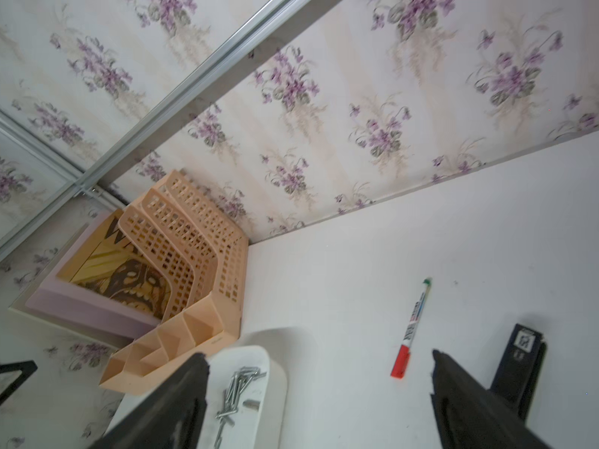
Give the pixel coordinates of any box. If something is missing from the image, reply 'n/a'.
[277, 372]
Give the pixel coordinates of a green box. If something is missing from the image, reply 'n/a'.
n/a
